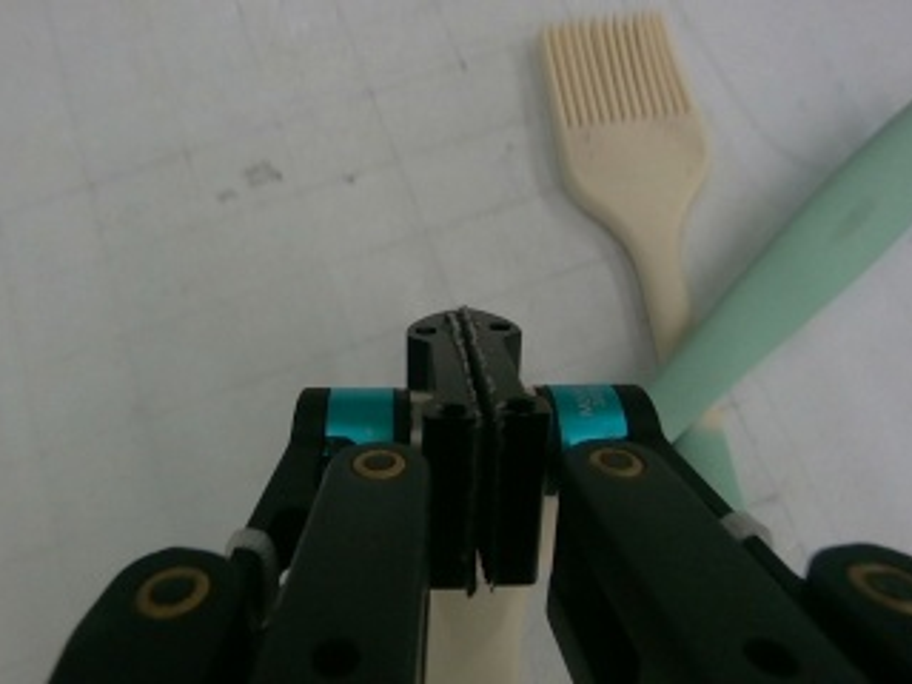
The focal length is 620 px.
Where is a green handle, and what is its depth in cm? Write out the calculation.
Position in the image: (882, 189)
Opposite edges: (792, 216), (854, 279)
Size in the image = √((854 - 792)² + (279 - 216)²) = 88 px
Actual size ≈ 1.7 cm
Depth = focal length × actual size / size in the image = 620 × 1.7 / 88 = 12.0 cm
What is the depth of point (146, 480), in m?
0.130
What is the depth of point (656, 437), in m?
0.073
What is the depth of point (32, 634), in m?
0.124
